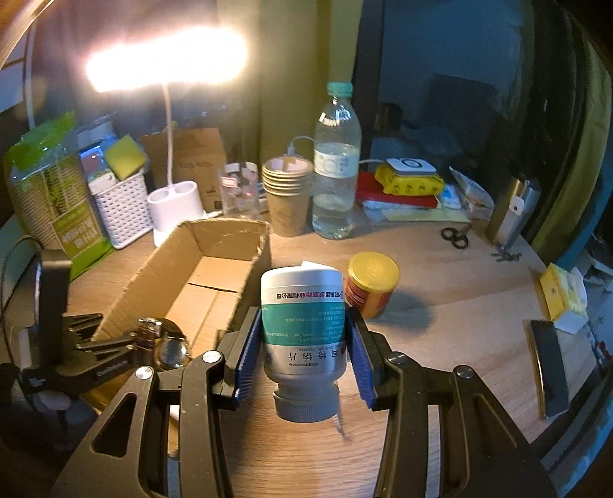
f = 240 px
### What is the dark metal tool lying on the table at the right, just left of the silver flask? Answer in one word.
Scissors

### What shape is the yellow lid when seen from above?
Round

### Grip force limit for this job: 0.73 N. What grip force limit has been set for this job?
0.73 N

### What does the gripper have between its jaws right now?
An upside-down white and teal bottle

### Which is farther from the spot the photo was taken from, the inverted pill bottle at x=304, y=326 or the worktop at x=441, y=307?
the worktop

